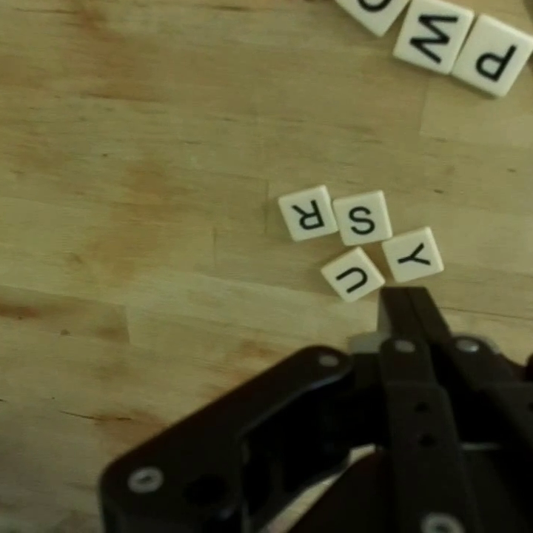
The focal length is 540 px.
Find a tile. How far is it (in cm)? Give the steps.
Position in the image: (497, 49)
Edge pixels: (465, 42), (520, 70)
Span in the image = sqrt((520 - 465)^2 + (70 - 42)^2) = 62 px
Real span ≈ 1.9 cm
Depth = focal length * real span / span in the image = 540 * 1.9 / 62 = 16.5 cm
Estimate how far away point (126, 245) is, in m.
0.229
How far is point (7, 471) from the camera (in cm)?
32.8
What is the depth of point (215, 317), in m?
0.239
